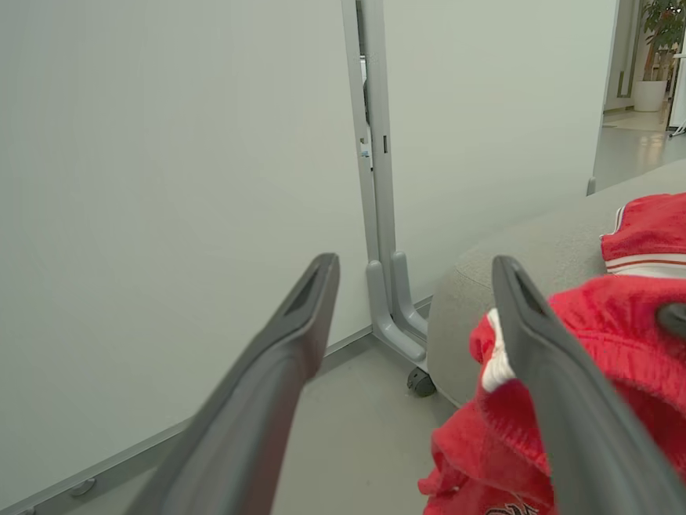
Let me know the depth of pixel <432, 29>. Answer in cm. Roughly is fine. 71 centimetres
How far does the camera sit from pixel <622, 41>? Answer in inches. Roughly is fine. 130 inches
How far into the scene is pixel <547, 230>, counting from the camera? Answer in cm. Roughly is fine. 57 centimetres
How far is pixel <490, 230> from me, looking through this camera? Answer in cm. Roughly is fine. 98 centimetres
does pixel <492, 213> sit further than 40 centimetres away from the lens yes
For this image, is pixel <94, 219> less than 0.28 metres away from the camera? no
